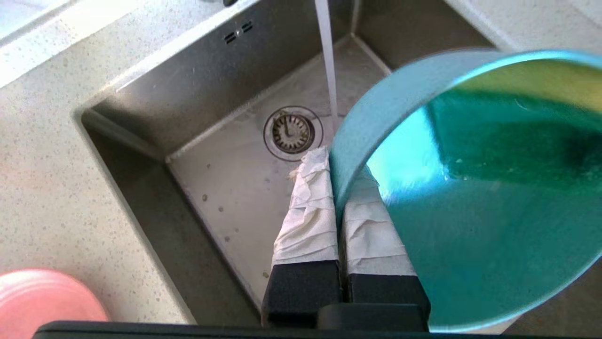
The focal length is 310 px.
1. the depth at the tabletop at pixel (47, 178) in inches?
14.1
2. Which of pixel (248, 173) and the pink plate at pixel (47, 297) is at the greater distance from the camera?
pixel (248, 173)
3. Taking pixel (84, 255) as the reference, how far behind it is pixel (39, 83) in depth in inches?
2.6
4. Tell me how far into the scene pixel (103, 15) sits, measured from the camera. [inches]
16.0
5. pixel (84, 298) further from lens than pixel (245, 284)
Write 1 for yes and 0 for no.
0
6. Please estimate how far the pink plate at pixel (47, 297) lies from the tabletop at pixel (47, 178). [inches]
5.3
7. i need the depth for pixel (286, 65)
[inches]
23.4
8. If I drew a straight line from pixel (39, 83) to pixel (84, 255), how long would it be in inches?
9.6
